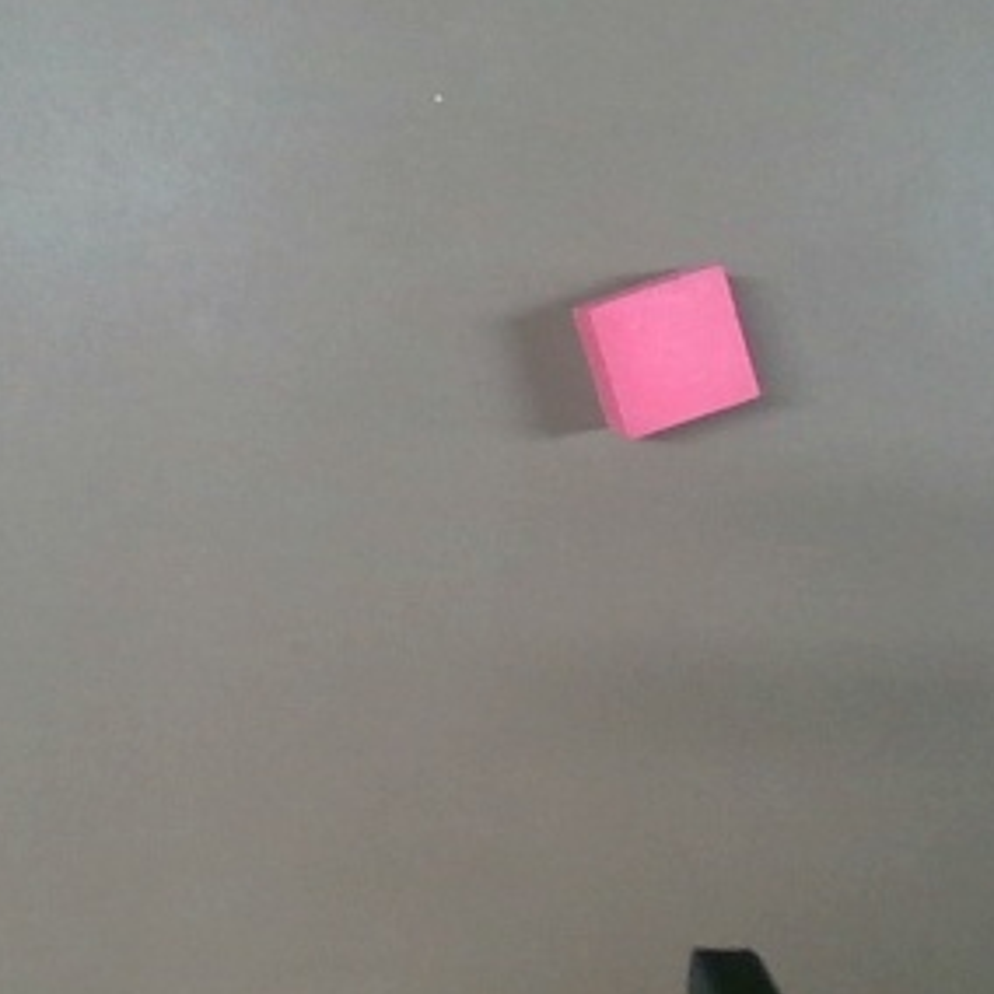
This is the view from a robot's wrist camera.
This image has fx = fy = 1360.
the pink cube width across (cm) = 6.3
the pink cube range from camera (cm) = 57.3
